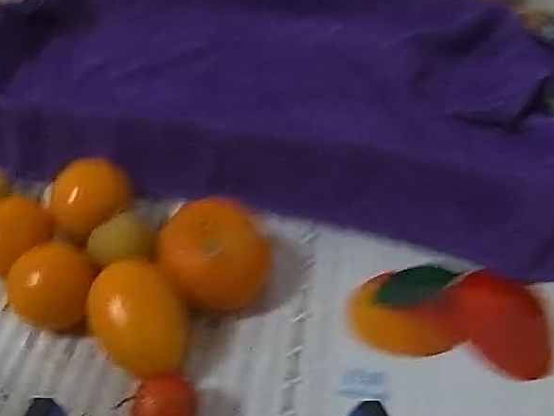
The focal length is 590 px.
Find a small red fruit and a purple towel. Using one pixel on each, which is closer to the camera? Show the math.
Small red fruit: at (164, 410), depth ≈ 16.7 cm
Purple towel: at (243, 99), depth ≈ 30.1 cm
Compare the depths: 16.7 < 30.1
Closer to the camera: small red fruit
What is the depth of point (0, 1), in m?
0.333
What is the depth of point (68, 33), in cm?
37.1
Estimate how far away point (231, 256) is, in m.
0.197
